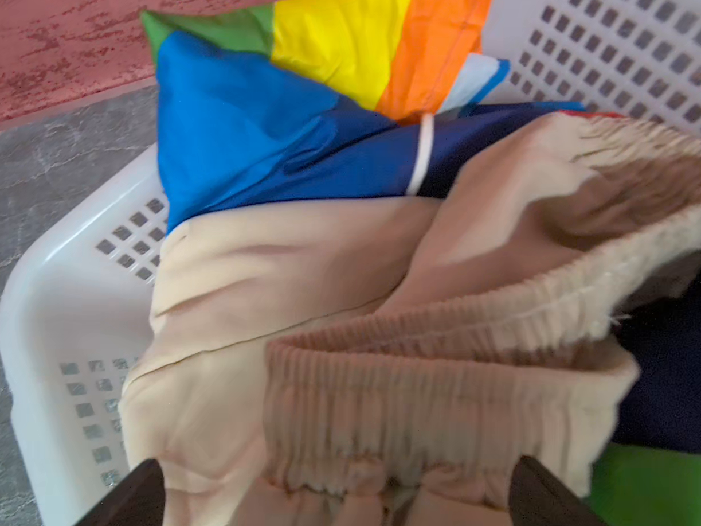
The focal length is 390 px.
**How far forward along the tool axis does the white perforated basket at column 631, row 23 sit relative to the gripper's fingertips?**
164 millimeters

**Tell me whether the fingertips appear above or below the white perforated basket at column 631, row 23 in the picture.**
Below

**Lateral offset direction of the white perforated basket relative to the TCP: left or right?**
Right

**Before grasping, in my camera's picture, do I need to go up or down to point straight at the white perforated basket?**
Up

